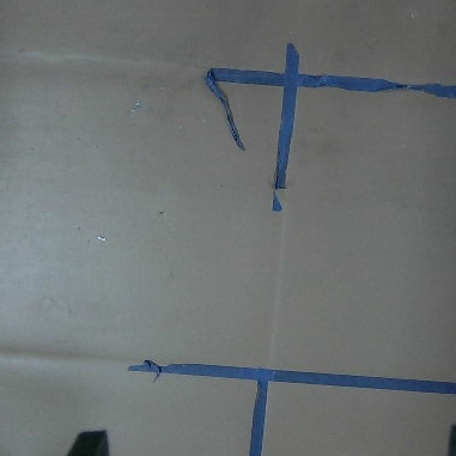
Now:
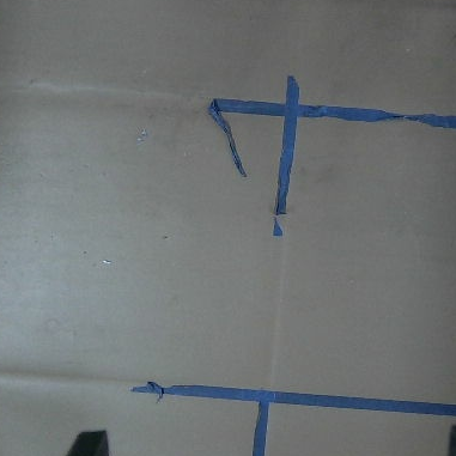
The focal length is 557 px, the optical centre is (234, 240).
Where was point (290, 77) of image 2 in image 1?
[289, 44]
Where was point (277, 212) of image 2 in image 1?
[276, 186]
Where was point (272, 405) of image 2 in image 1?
[271, 383]
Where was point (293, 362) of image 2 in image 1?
[293, 340]
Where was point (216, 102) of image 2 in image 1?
[212, 71]
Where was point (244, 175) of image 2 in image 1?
[243, 148]
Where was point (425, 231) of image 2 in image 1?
[429, 206]
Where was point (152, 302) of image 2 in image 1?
[148, 279]
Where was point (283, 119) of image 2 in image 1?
[282, 89]
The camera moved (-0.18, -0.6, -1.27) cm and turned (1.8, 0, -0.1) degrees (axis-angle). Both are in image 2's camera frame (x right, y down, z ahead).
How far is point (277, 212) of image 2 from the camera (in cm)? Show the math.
Same point in image 1: (276, 186)
Lens distortion: small
With the camera's turn undone = (276, 186) rotated by (-1.8, 0, 0.1) degrees = (276, 204)
Shift in y = 204 - 212 = -8 px, too small to triangulate
Estimated depth ~ 45.8 cm
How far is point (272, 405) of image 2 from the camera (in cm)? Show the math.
Same point in image 1: (271, 383)
Lens distortion: small
With the camera's turn undone = (271, 383) rotated by (-1.8, 0, 0.1) degrees = (271, 402)
Shift in y = 402 - 405 = -3 px, too small to triangulate
Estimated depth ~ 48.0 cm
